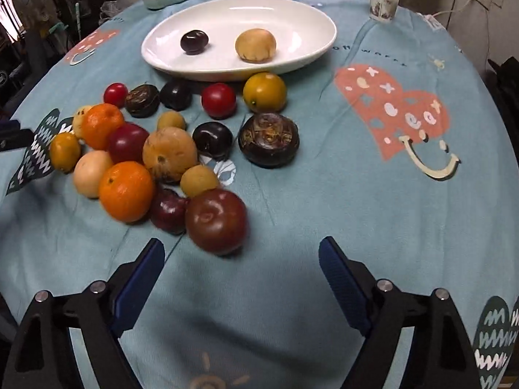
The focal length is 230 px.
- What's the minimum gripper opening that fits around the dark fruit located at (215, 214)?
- 36 mm
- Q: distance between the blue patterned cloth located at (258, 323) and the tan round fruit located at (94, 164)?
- 170 mm
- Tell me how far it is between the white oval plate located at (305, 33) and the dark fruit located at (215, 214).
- 275 mm
